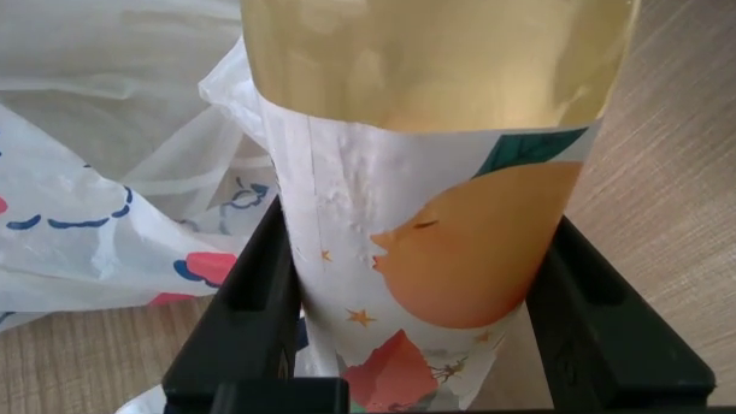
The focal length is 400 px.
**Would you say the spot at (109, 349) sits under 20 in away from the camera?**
yes

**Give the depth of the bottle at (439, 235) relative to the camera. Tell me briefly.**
Maybe 2.7 in.

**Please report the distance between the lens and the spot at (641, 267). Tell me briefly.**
Roughly 12.4 in from the viewpoint.

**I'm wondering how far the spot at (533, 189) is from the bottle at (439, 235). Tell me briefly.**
Roughly 0.7 in in a straight line.

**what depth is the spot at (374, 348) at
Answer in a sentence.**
That's 3.7 in.

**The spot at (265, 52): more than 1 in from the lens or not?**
yes

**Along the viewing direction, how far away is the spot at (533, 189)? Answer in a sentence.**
The camera is 2.5 in from the spot at (533, 189).

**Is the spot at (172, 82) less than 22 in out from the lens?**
yes

